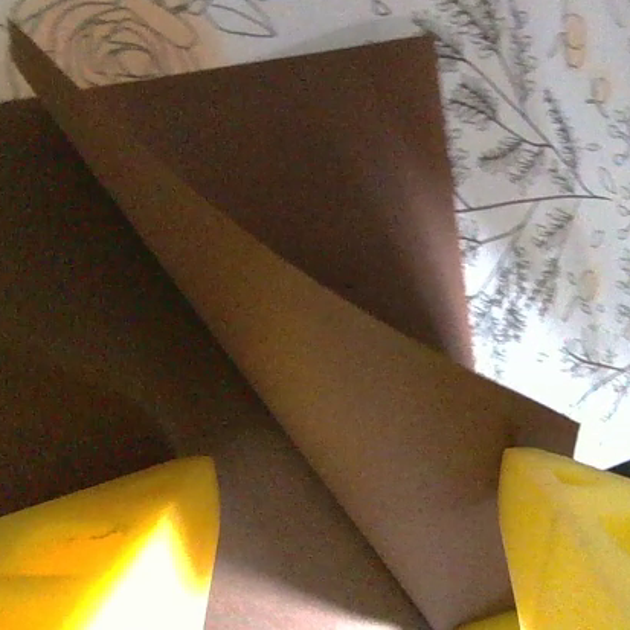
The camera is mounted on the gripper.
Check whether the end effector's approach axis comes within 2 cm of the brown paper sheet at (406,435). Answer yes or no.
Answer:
yes
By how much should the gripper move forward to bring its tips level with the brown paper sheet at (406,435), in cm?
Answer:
approx. 1.4 cm
